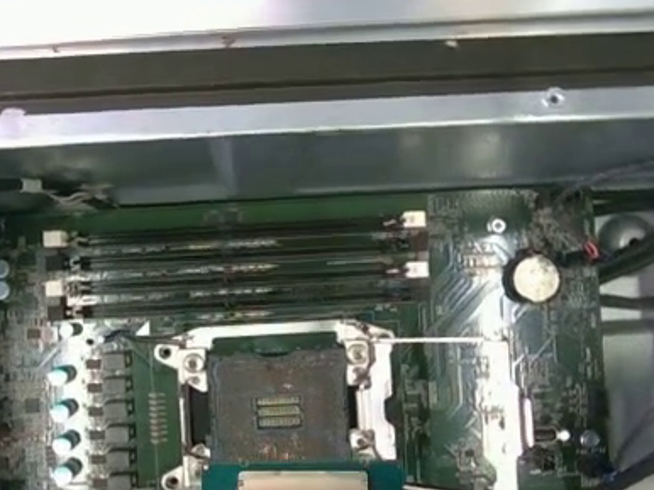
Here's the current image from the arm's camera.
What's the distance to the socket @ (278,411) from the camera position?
about 28.3 centimetres
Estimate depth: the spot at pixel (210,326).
about 28.6 centimetres
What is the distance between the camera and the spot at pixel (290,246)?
about 29.1 centimetres
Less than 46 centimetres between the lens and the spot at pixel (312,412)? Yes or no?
yes
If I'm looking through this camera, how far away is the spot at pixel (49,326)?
about 27.8 centimetres
